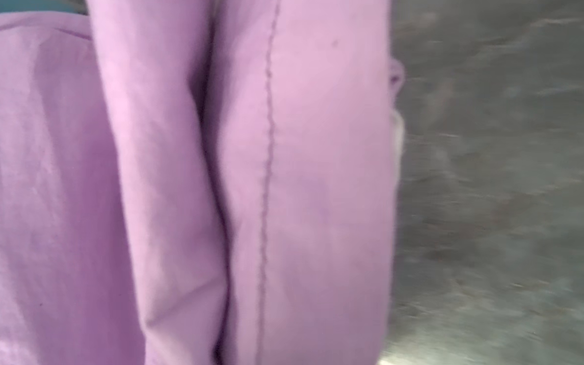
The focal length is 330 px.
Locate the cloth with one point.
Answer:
[108,200]

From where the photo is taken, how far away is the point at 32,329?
99mm

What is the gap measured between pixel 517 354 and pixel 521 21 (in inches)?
6.36

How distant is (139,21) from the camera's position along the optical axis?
0.187ft

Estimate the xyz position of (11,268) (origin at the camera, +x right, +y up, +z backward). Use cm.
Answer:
(-9.9, -2.9, -9.8)

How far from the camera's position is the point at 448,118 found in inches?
8.31

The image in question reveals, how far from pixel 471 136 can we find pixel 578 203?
0.175 feet

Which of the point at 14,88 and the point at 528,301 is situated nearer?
the point at 14,88

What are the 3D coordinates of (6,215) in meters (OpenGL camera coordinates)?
(-0.102, -0.011, -0.099)

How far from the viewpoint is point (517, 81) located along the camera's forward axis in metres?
0.20

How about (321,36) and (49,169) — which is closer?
(321,36)

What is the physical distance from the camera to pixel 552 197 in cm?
19.6

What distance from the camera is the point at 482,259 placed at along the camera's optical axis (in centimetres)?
20.7

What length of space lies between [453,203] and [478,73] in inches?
2.64

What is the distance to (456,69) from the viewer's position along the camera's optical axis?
0.21 meters

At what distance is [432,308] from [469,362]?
31mm

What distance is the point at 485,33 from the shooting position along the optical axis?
0.668 ft
